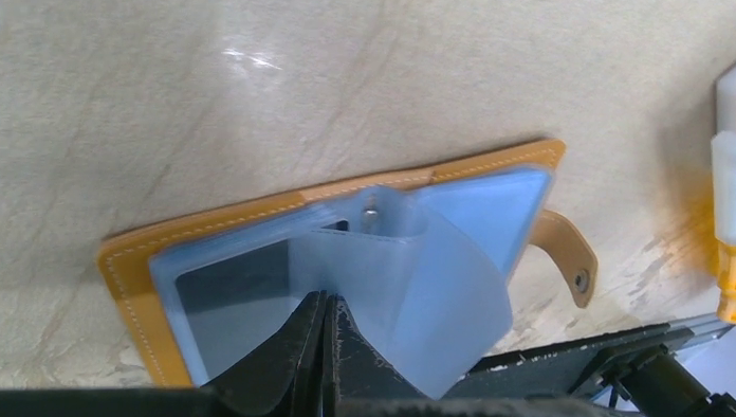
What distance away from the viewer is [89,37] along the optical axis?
0.09 metres

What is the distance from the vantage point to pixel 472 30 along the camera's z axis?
0.416ft

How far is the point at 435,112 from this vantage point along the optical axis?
0.14m

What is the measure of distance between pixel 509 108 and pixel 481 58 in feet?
0.09

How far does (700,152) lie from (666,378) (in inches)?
12.17

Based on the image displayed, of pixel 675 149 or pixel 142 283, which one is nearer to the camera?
pixel 142 283

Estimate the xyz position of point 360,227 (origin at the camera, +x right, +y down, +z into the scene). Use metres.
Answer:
(-0.003, 0.006, 0.144)

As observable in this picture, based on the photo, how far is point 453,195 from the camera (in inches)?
6.04

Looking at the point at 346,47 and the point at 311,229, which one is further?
the point at 311,229

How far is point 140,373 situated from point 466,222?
129 mm

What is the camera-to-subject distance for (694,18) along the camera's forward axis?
168 millimetres

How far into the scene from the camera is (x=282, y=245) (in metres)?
0.14

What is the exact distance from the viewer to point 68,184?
0.333ft

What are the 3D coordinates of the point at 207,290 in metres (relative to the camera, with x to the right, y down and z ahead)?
(-0.047, 0.024, 0.131)

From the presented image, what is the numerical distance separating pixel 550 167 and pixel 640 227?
0.467 feet

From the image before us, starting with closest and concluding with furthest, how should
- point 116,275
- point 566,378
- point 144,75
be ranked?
point 144,75
point 116,275
point 566,378

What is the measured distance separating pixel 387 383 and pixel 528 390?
368mm

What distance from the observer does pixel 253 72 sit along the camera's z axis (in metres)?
0.11

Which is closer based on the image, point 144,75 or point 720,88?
point 144,75

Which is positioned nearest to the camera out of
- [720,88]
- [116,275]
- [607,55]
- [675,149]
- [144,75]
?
[144,75]

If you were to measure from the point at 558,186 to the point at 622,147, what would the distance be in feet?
0.11

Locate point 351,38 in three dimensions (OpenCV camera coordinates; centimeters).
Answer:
(-0.4, -4.1, 11.2)

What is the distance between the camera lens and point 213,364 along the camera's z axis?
0.487 feet
